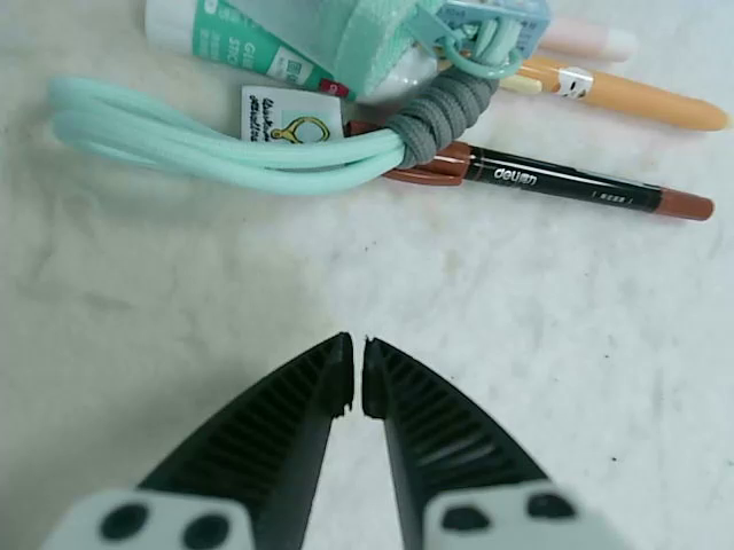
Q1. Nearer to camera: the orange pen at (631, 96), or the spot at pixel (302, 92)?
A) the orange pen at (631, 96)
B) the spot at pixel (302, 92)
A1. B

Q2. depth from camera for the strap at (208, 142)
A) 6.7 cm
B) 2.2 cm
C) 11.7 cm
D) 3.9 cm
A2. C

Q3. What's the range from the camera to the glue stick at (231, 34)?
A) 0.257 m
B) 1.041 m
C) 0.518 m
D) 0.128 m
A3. D

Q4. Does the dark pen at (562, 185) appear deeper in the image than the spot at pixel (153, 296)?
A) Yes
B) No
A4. A

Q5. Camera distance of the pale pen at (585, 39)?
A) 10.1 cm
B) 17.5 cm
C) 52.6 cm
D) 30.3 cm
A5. B

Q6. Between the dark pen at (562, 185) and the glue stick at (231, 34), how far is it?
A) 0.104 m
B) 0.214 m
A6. A

